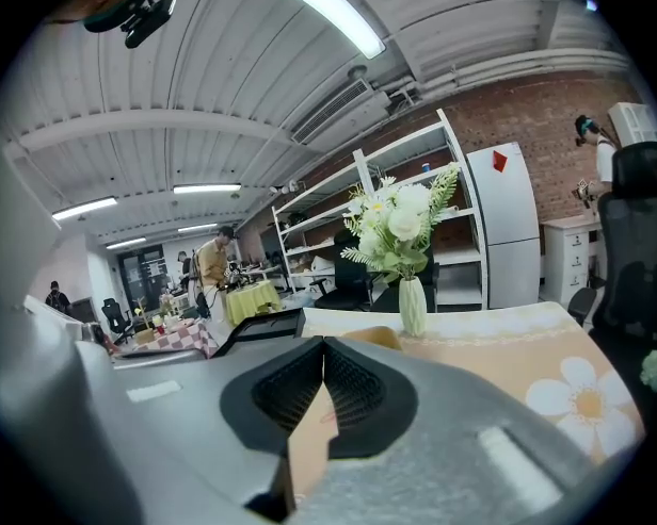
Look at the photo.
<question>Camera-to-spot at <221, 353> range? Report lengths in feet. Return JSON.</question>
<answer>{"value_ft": 1.2}</answer>
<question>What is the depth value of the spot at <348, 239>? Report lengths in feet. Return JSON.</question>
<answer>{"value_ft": 5.9}</answer>
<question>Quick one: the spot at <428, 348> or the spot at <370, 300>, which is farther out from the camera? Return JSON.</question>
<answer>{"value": "spot at <370, 300>"}</answer>
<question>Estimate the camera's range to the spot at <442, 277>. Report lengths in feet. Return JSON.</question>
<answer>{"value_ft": 6.1}</answer>
